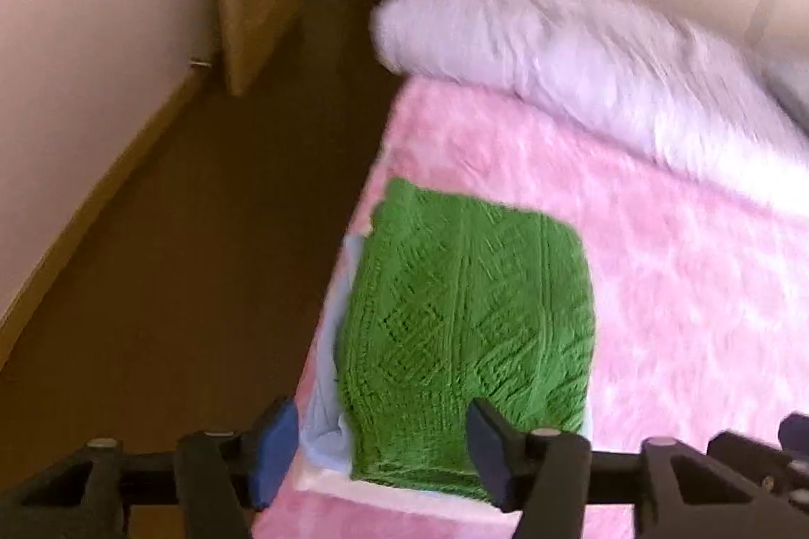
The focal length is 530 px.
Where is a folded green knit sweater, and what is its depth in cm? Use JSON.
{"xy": [468, 318], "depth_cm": 39.9}
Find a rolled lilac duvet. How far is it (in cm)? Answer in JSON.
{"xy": [572, 46], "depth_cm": 76.3}
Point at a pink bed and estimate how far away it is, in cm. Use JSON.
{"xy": [715, 339], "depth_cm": 57.9}
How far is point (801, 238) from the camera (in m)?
0.729
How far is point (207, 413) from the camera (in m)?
1.066
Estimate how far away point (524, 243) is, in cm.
47.7
